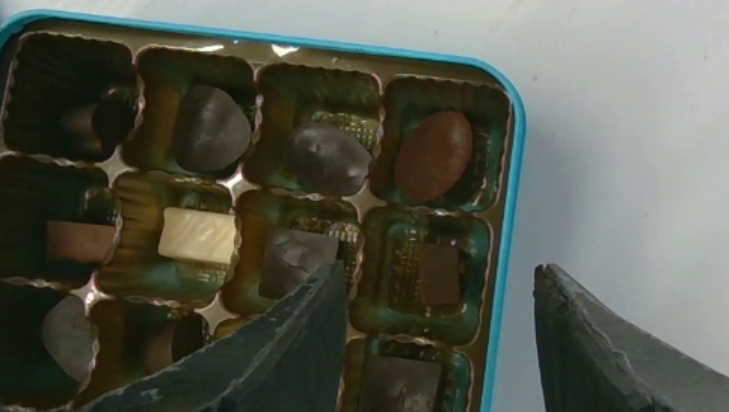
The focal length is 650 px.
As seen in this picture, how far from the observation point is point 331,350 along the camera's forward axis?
0.413ft

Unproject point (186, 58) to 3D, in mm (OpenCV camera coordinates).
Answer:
(-60, -51, 231)

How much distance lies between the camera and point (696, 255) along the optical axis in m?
0.240

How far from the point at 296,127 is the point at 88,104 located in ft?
0.253

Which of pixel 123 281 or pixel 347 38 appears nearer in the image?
pixel 123 281

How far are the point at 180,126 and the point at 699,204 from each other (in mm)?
200

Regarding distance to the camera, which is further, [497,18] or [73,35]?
[497,18]

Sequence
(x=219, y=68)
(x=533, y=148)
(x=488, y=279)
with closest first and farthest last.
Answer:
(x=488, y=279) < (x=219, y=68) < (x=533, y=148)

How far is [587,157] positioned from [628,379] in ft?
0.610

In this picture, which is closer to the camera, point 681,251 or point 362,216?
point 362,216

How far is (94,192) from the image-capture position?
259 millimetres

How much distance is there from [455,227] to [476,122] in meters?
0.040

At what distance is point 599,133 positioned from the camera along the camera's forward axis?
251 millimetres

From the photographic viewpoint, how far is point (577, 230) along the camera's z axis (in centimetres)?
24.9

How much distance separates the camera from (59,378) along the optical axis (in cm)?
25.1

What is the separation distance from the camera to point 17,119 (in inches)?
9.46

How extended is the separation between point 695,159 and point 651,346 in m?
0.180

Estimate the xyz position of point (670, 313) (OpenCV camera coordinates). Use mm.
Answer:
(119, 42, 239)

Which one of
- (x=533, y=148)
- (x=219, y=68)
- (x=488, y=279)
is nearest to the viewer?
(x=488, y=279)

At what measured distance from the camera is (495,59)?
26.1 centimetres

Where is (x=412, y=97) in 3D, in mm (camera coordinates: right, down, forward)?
(18, -38, 227)

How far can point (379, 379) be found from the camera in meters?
0.230

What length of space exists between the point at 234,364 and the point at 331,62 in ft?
0.467
